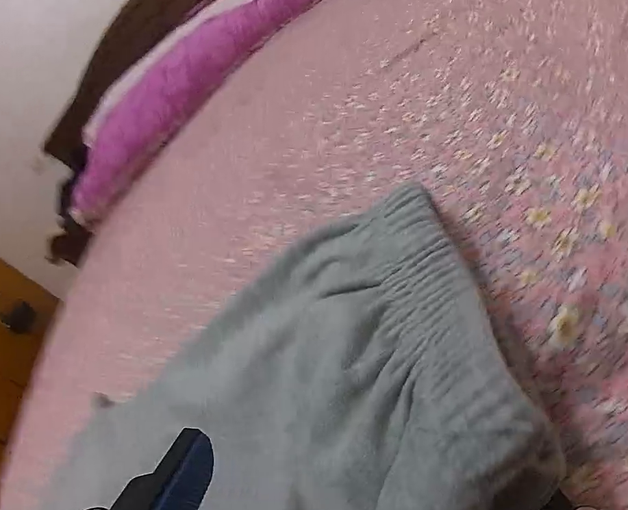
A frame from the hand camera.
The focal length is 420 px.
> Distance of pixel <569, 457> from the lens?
About 80 mm from the camera.
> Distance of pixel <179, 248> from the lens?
About 408 mm from the camera.
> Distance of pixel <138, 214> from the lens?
About 820 mm from the camera.
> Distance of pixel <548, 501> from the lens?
About 66 mm from the camera.
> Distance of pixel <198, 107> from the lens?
About 1415 mm from the camera.
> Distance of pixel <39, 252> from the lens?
About 2345 mm from the camera.
